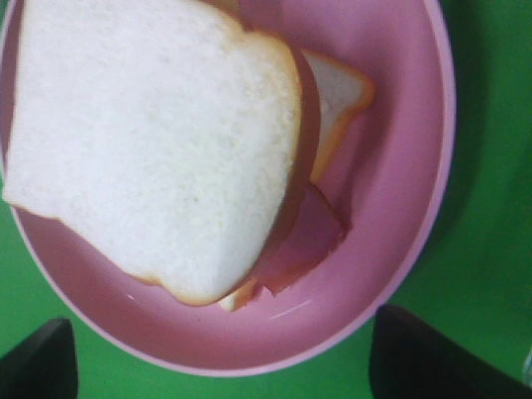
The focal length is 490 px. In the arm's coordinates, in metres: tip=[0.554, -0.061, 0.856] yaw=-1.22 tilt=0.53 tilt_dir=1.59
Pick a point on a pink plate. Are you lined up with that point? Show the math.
Pink plate: pixel (385, 182)
Spot straight below the gripper: (328, 254)
Offset right in the picture ≈ 0.021 m
Offset up in the picture ≈ 0.031 m
Picture right, in the arm's axes = (cos(yaw), sin(yaw)) = (cos(-1.22), sin(-1.22)) = (0.344, -0.939)
Picture up, in the arm's axes = (-sin(yaw), cos(yaw)) = (0.939, 0.344)
Move = offset right × picture right + offset up × picture up = 0.021 × (0.344, -0.939) + 0.031 × (0.939, 0.344) = (0.036, -0.009) m
Target = tip + move = (0.554, -0.061) + (0.036, -0.009) = (0.590, -0.070) m
Length of the move = √(0.036² + (-0.009)²) = 0.037 m
Lined up (within 0.02 m)? 0.037 ≥ 0.02, so no
